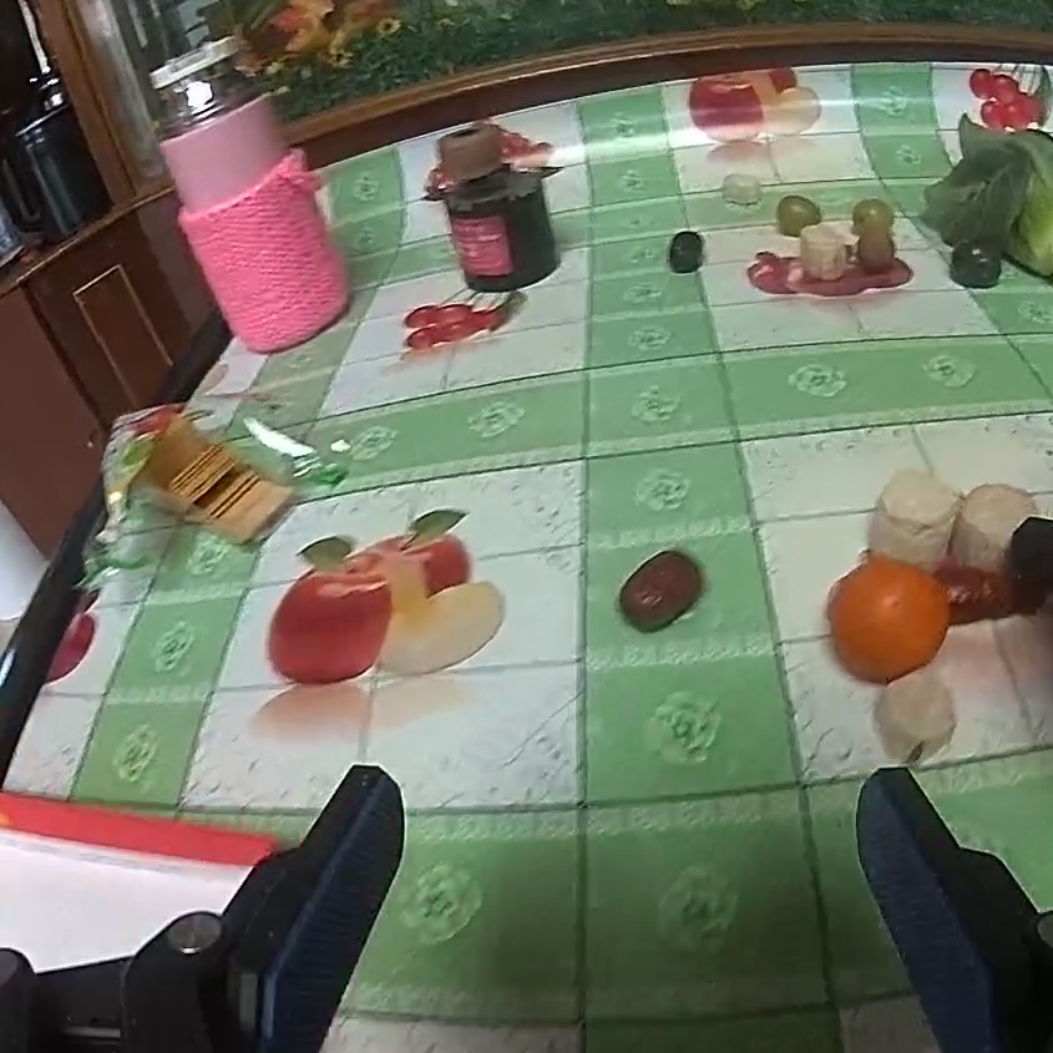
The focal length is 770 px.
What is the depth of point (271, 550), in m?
0.286
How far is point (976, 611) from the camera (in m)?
0.216
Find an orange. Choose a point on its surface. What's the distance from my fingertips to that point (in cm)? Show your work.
Where the fingertips would meet: at (629, 774), depth ≈ 13.1 cm
Orange: at (884, 611), depth ≈ 19.4 cm
Forward = object depth - fingertip depth = 19.4 - 13.1 = 6.3 cm
Right of the fingertips ≈ 6.7 cm
Down from the fingertips ≈ -2.5 cm
Straight-line distance = sqrt(forward^2 + right^2 + down^2) = sqrt(6.3^2 + 6.7^2 + (-2.5)^2) = 9.5 cm
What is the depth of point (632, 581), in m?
0.227
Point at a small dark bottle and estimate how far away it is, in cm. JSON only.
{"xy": [502, 233], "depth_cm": 37.5}
